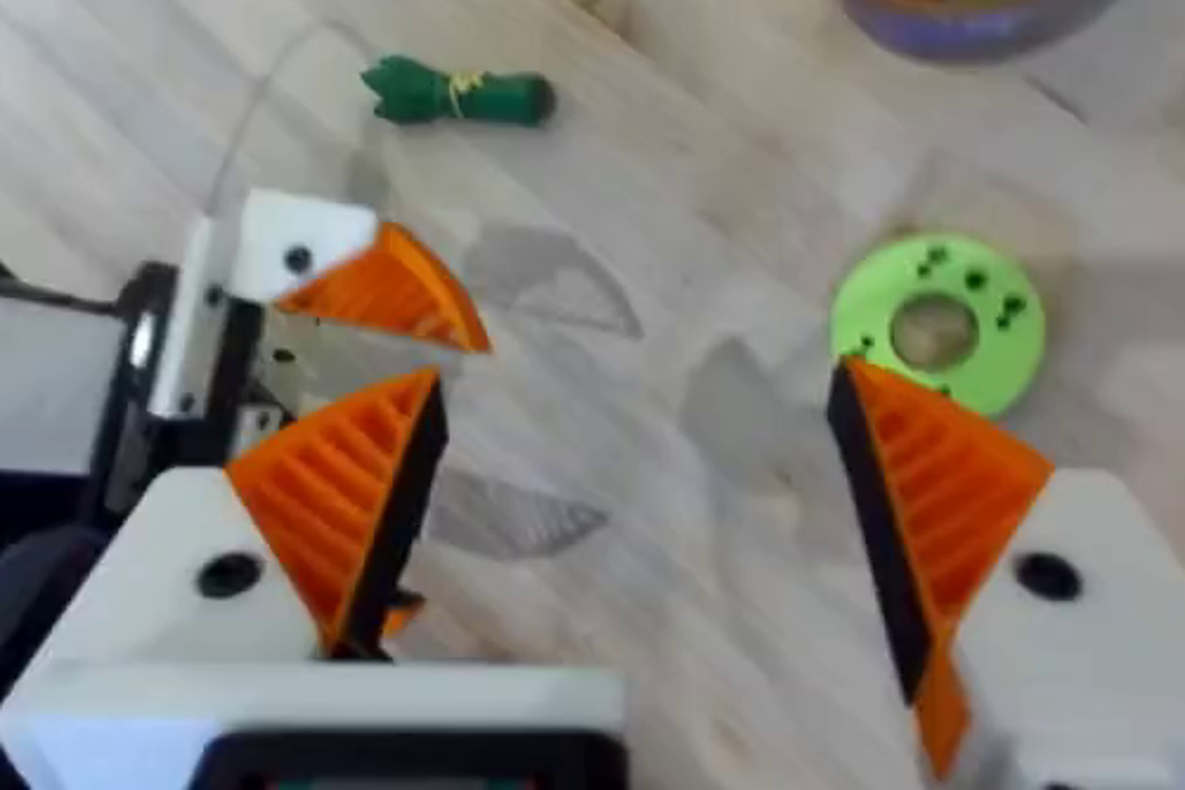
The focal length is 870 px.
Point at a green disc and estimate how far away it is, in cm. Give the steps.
Location: (935, 268)
Edge pixels: (849, 275), (1042, 352)
Size in the image = √((1042 − 849)² + (352 − 275)²) = 208 px
Physical size ≈ 8.7 cm
Distance from the camera = focal length × physical size / size in the image = 870 × 8.7 / 208 = 36.4 cm
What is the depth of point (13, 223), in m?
0.58
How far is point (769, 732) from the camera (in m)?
0.44
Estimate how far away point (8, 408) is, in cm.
28.3
